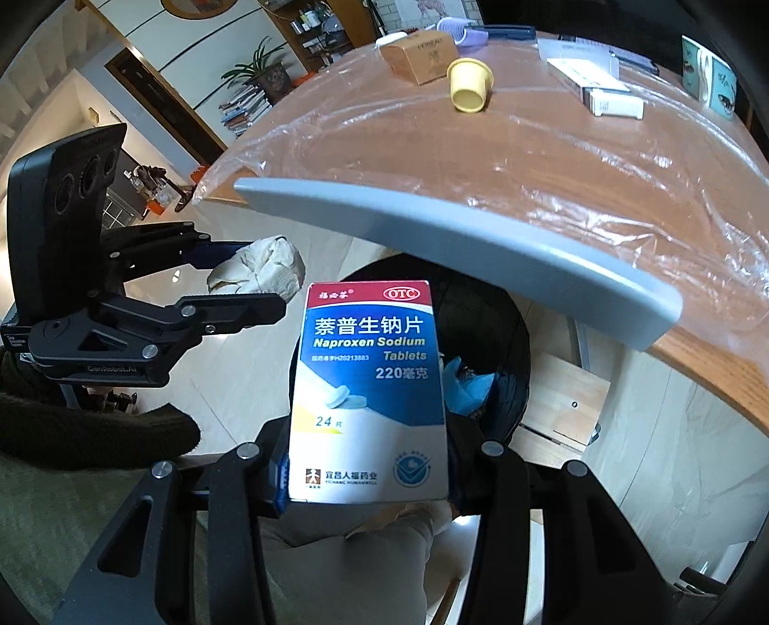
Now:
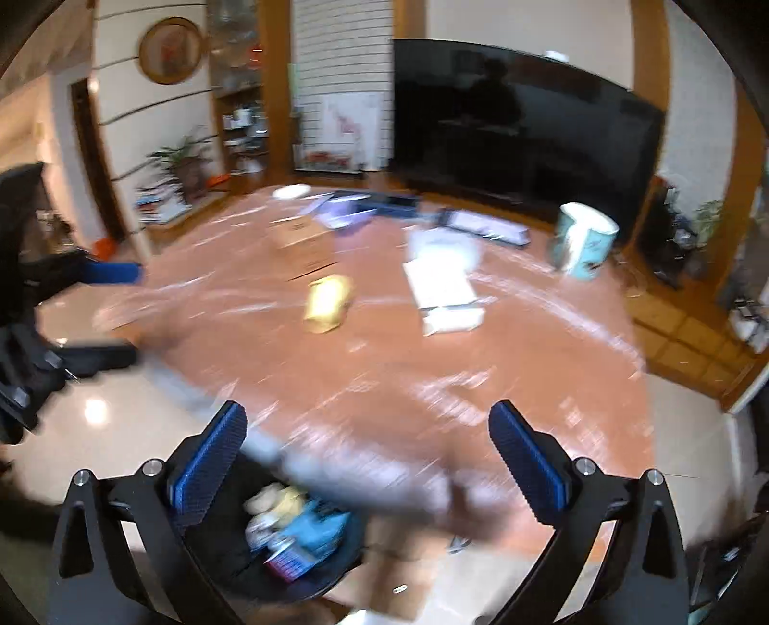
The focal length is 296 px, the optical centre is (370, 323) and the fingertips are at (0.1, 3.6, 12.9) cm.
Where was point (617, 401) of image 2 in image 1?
out of view
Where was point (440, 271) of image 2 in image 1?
[586, 65]
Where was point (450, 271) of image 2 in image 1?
[596, 66]
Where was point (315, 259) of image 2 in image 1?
[440, 63]
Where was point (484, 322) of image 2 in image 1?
[647, 117]
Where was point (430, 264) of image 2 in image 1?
[572, 60]
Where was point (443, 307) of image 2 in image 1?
[602, 89]
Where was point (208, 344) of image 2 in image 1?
[333, 149]
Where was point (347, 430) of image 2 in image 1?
[533, 193]
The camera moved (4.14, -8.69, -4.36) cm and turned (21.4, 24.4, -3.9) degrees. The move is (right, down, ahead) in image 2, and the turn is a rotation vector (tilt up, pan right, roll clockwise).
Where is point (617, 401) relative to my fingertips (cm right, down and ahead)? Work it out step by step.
In image 1: out of view, so can't triangulate
Depth ≈ 20.7 cm
Right of the camera ≈ 24.3 cm
Down from the camera ≈ 7.6 cm
Offset = (right, down, depth) - fingertips = (24.3, 7.6, 20.7) - (0.1, 3.6, 12.9) = (24.2, 4.0, 7.8) cm
Would closing now pinch that exact spot? no
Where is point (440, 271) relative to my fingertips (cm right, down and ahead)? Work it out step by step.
In image 1: (586, 65)
Lens distortion: too large to triangulate
Depth ≈ 31.9 cm
Right of the camera ≈ 7.8 cm
Down from the camera ≈ -5.8 cm
Offset = (right, down, depth) - fingertips = (7.8, -5.8, 31.9) - (0.1, 3.6, 12.9) = (7.7, -9.4, 19.0) cm
Would closing now pinch that exact spot? no
